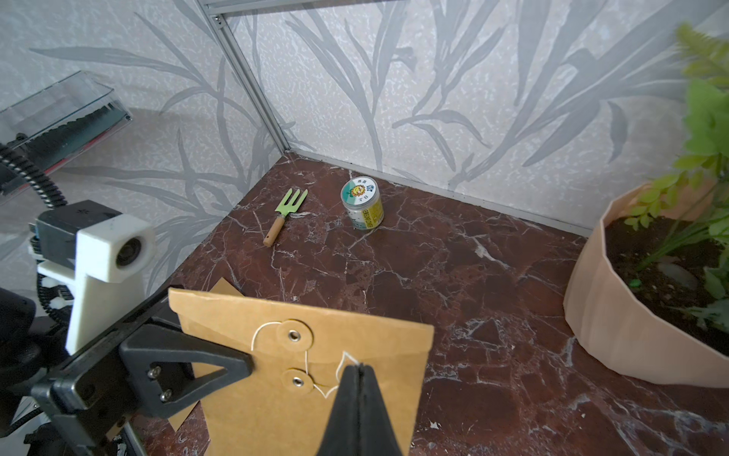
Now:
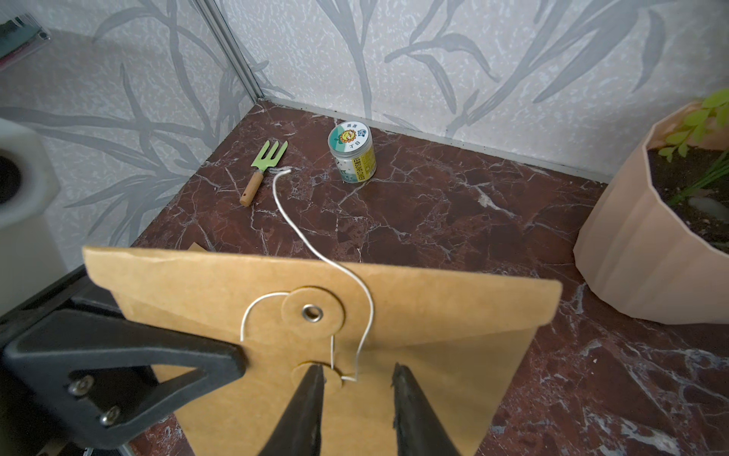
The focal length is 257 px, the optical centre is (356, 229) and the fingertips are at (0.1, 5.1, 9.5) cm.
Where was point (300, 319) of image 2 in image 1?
[287, 339]
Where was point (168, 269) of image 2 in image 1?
[213, 304]
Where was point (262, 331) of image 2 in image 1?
[264, 345]
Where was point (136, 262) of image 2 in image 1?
[197, 299]
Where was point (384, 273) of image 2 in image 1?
[335, 314]
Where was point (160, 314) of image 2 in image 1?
[205, 330]
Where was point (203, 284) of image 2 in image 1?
[232, 314]
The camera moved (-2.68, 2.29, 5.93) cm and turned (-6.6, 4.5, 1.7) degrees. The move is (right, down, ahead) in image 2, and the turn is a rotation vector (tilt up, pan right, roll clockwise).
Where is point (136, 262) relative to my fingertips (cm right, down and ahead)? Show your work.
Same point in image 1: (197, 299)
Lens distortion: small
Without the rotation = (197, 299) rotated by (6.6, -4.5, -1.7) degrees = (174, 276)
Parallax in x = 174 - 136 = 38 px
Pixels from centre = 174 - 356 = -182 px
Depth = (focal length * move right - pixels from centre * move ahead) / parallax = (257 * (-2.68) - (-182) * 5.93) / 38 = (-688.76 - (-1079.26)) / 38 = 390.5 / 38 = 10.3 cm
Right of the camera = (x - centre x) * depth / focal length = (136 - 356) * 10.3 / 257 = -8.8 cm
Down from the camera = (y - centre y) * depth / focal length = (262 - 229) * 10.3 / 257 = 1.3 cm
Offset = (right, down, depth) - fingertips = (-8.8, 1.3, 10.3) - (0.1, 5.1, 9.5) = (-8.9, -3.8, 0.8) cm
Between the fingers? no
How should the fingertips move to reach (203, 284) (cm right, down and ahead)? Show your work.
Same point in image 1: (232, 314)
Lens distortion: small, but non-square pixels can throw off triangulation
Depth by eye ~ 9.8 cm
Right of the camera = (x - centre x) * depth / focal length = (203 - 356) * 9.8 / 257 = -5.8 cm
Down from the camera = (y - centre y) * depth / focal length = (284 - 229) * 9.8 / 257 = 2.1 cm
Offset = (right, down, depth) - fingertips = (-5.8, 2.1, 9.8) - (0.1, 5.1, 9.5) = (-5.9, -3.0, 0.3) cm
Between the fingers? no
